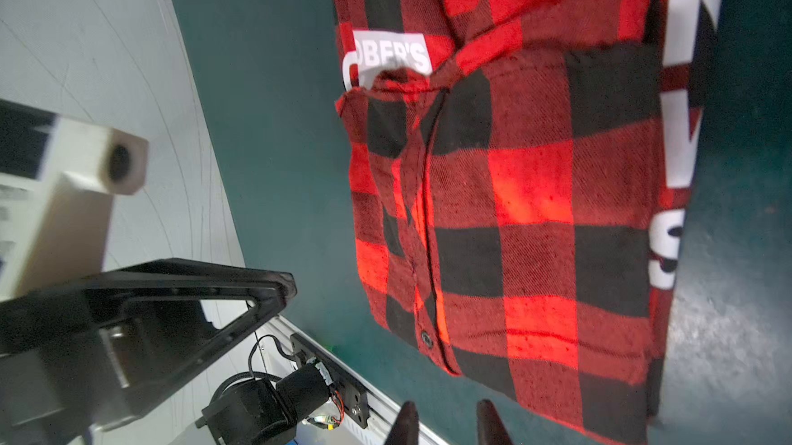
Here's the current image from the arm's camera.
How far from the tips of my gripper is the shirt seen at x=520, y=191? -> My estimate: 10.1 cm.
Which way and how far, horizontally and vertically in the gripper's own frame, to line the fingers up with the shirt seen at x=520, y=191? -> You'd move 4.2 cm right and 4.4 cm up.
